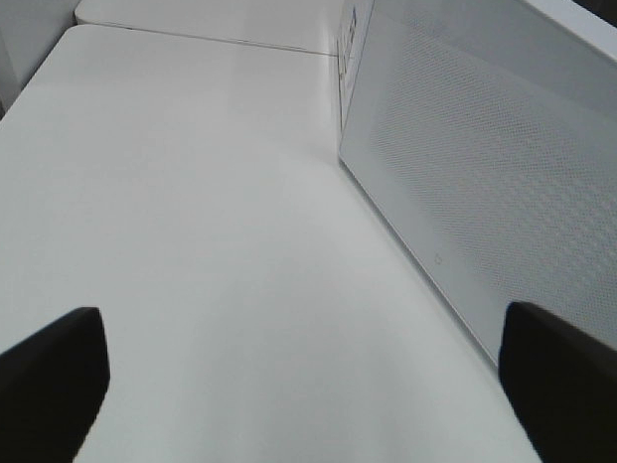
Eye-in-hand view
Q: Point (x=613, y=113) or point (x=354, y=388), farther from camera? Tell me briefly.
A: The farther one is point (x=354, y=388).
Q: depth from camera for the door at (x=485, y=164)
Tell me briefly.
A: Maybe 34.7 centimeters.
Q: Please compute the straight-line distance between the door at (x=485, y=164) and point (x=267, y=295). Tell me briefly.
A: Approximately 19.7 centimeters.
Q: Point (x=116, y=381) vs point (x=547, y=442): is the first one nearer the camera? Answer yes or no.
A: No.
Q: Report the depth value at point (x=267, y=295). Tell me briefly.
A: Point (x=267, y=295) sits about 40.7 centimeters away.
Q: Estimate the extra distance from the camera to point (x=245, y=418) compared with point (x=40, y=365). Tell me briefly.
A: Approximately 24.6 centimeters.
